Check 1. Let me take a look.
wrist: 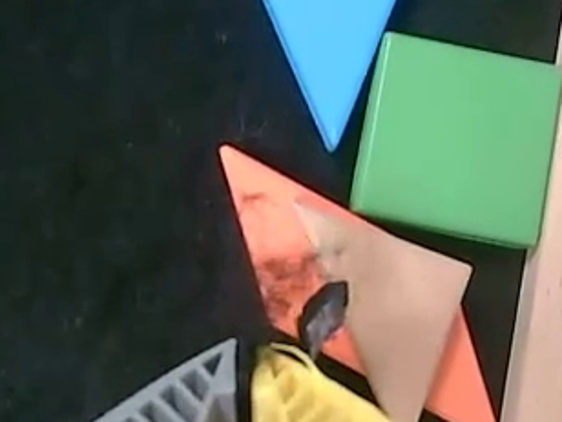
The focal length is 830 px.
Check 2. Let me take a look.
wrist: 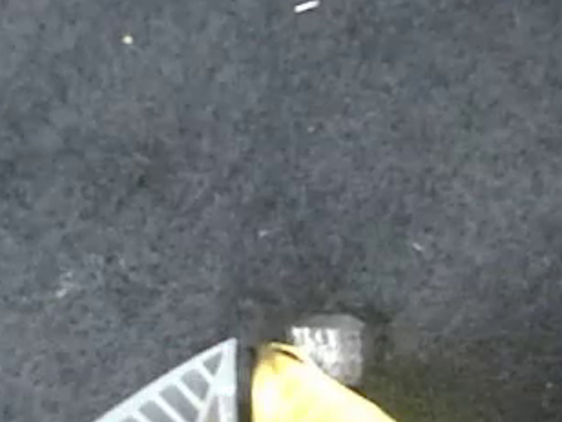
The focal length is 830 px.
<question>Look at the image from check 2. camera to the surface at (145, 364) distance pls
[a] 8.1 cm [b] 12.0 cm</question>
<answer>b</answer>
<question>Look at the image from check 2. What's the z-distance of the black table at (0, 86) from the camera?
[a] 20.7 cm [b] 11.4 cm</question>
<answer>b</answer>
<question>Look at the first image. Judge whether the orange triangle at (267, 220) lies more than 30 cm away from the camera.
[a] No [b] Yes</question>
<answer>a</answer>
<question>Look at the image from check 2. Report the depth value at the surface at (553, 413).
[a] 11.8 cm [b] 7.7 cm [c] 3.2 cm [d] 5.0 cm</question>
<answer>a</answer>
